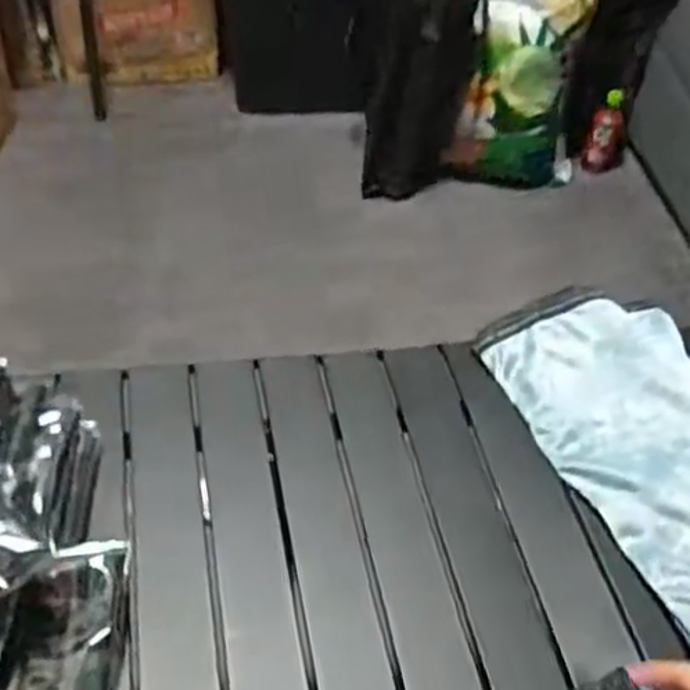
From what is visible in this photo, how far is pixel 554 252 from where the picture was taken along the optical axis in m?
1.90

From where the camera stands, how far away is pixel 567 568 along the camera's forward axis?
2.171ft

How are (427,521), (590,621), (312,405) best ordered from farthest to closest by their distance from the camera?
(312,405), (427,521), (590,621)

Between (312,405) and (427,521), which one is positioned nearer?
(427,521)

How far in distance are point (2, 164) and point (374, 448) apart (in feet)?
4.73

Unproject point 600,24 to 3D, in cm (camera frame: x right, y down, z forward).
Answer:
(51.5, -62.8, 189.1)

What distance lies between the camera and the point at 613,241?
6.163ft

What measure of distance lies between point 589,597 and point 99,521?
377mm

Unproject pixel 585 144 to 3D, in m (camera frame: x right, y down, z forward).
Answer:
(0.512, -0.412, 1.961)

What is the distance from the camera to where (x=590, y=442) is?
0.75m

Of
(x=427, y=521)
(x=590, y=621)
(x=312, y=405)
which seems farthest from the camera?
(x=312, y=405)

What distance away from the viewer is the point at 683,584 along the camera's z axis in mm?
620

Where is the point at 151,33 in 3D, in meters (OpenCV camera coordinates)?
(-0.426, -0.670, 2.103)

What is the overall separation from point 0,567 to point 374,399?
1.174 feet

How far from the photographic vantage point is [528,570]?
663 mm

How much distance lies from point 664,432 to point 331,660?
351 mm

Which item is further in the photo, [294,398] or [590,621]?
[294,398]

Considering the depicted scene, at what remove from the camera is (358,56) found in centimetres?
213.3

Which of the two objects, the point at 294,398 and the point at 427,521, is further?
the point at 294,398

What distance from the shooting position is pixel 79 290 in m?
1.93

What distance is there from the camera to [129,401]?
784 millimetres

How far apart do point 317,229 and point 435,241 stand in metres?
0.25

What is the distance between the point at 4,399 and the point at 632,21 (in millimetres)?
1605
